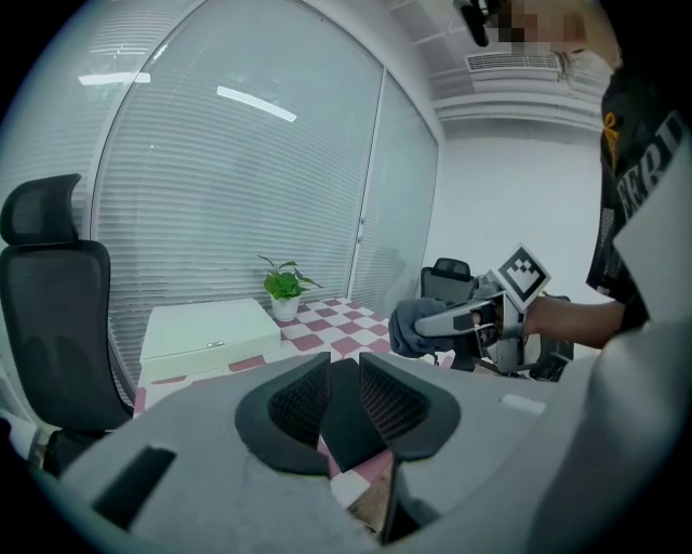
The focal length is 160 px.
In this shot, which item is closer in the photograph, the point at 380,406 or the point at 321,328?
the point at 380,406

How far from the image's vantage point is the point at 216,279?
47.2cm

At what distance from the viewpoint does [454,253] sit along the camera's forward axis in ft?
5.006

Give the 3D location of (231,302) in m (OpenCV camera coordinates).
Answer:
(-0.372, 0.089, 0.461)

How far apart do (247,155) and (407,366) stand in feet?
2.255

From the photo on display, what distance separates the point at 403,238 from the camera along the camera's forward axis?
1.285 meters

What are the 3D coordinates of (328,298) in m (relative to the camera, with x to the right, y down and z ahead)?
(-0.098, 0.122, 0.847)

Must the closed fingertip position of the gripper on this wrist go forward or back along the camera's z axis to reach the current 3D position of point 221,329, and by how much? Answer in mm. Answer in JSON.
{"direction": "forward", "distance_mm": 213}

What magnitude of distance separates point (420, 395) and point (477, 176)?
7.158ft

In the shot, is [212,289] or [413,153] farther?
[413,153]

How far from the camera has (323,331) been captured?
0.520 metres

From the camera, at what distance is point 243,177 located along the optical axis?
45.0 cm

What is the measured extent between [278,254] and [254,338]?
14.39 inches

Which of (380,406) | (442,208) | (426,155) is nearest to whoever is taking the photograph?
(380,406)

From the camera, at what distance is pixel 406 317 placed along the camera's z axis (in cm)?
21.8

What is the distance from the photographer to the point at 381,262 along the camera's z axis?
44.32 inches

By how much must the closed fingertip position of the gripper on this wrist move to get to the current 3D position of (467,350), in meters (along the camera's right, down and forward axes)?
(0.165, 0.054, 0.080)

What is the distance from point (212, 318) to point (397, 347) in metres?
0.447

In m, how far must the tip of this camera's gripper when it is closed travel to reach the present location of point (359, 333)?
0.456

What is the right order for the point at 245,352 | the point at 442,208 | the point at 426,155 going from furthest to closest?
the point at 442,208 > the point at 426,155 > the point at 245,352

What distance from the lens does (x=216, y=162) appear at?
1.226 feet

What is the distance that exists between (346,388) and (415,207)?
4.806ft

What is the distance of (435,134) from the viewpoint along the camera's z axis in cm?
133.8

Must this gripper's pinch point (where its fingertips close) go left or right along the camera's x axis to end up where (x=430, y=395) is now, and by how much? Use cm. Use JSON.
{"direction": "right", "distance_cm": 2.7}

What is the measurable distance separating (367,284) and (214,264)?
0.841 m

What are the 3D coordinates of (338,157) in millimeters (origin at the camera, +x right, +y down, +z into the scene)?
(-38, -567, 687)

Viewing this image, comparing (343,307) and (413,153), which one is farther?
(413,153)
